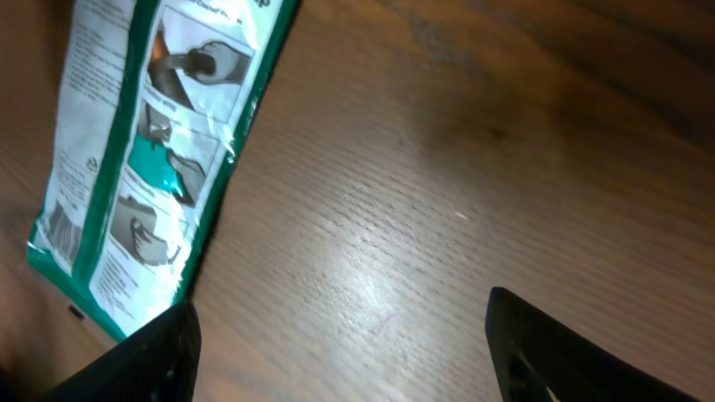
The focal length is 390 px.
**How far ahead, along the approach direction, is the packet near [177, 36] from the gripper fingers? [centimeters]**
12.1

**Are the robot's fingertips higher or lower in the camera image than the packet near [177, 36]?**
lower

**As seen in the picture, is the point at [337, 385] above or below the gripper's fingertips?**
below

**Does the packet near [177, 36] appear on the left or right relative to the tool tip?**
left

